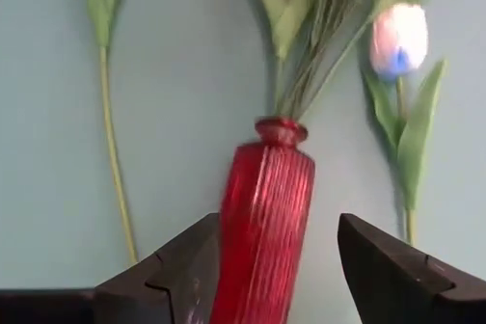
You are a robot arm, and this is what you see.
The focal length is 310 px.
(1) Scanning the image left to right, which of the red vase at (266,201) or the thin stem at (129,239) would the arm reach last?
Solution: The red vase
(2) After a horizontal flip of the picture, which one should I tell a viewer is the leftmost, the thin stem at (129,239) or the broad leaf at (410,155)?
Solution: The broad leaf
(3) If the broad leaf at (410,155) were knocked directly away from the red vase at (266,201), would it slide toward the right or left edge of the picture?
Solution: Right
